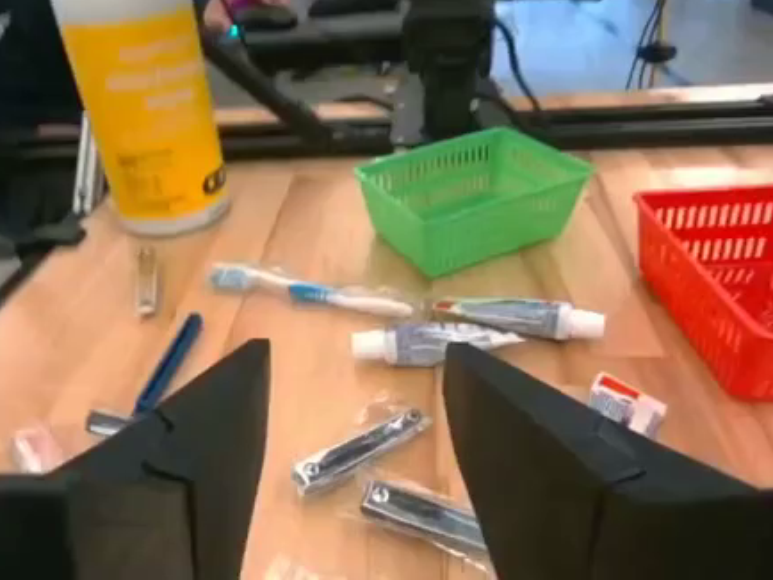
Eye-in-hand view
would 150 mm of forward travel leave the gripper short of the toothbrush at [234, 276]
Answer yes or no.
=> Yes.
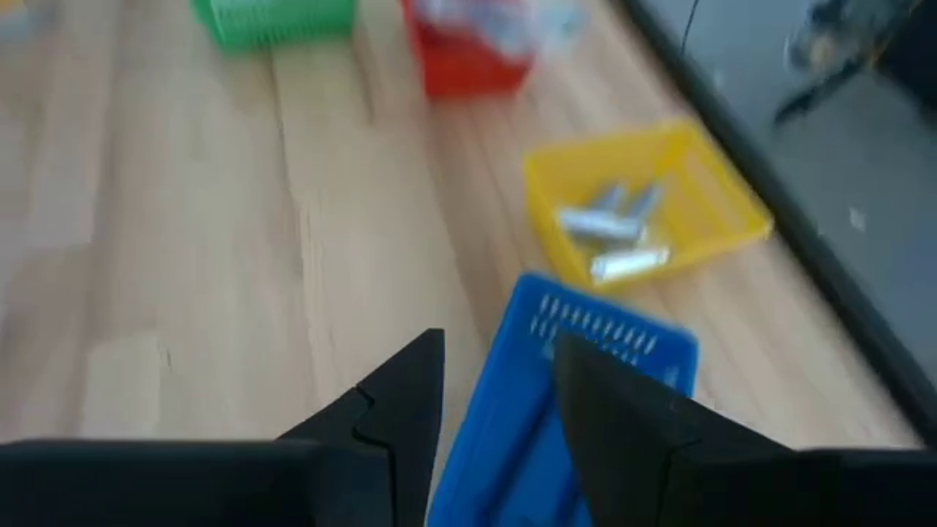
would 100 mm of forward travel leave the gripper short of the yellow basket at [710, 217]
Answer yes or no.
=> Yes.
